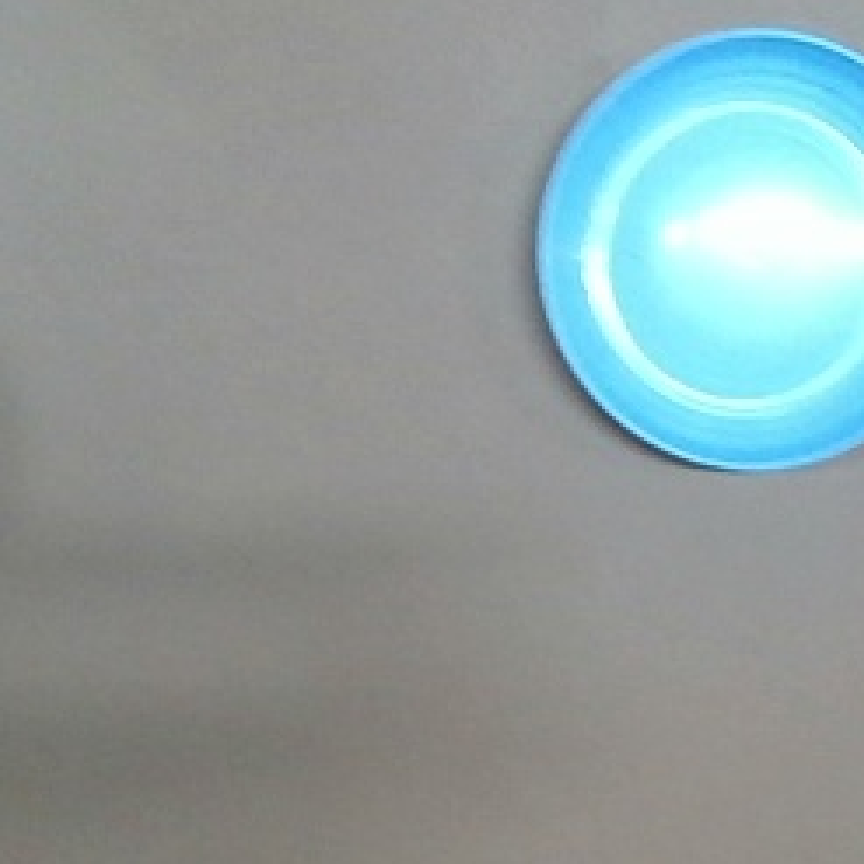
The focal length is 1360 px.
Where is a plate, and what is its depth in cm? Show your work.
Location: (753, 208)
Endpoints: (755, 29), (755, 470)
Apparent size = 470 − 29 = 441 px
True size ≈ 19.8 cm
Depth = focal length × true size / apparent size = 1360 × 19.8 / 441 = 61.1 cm
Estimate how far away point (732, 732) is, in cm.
67.4
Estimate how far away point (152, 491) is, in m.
0.65
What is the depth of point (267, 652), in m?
0.66
